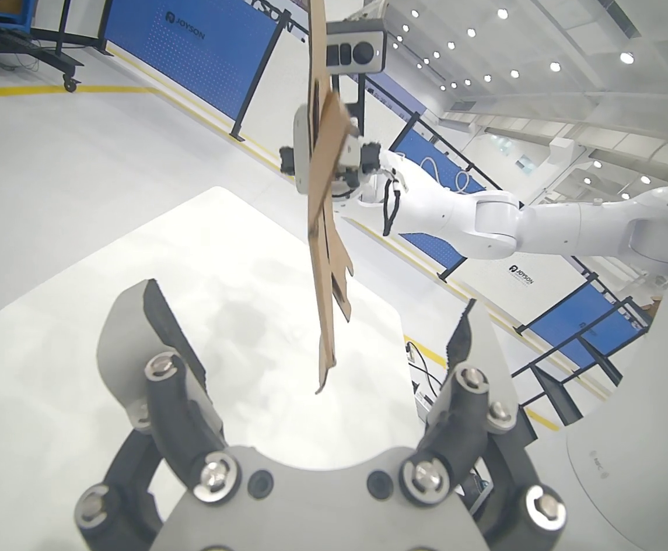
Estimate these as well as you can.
**Could you work out the distance between the spot at x=293, y=200 and the spot at x=577, y=278 in feet?**
10.8

**closer one? the spot at x=430, y=357 / the spot at x=293, y=200**
spot at x=430, y=357

**Between the spot at x=406, y=315 and the spot at x=149, y=364, which is further from where the shot was taken?**
spot at x=406, y=315

**Distance of the spot at x=128, y=19 from the lens in feet?**
8.0

**Taking the spot at x=97, y=439 as the closer one, how much farther is the spot at x=577, y=278 in feet?**
9.6

**If you stretched a string from the spot at x=149, y=364 straight to the spot at x=430, y=357, how long would it be in feet?**
7.0

**Can you estimate how far the spot at x=97, y=439 is from the spot at x=406, y=315 in feet?**
7.3

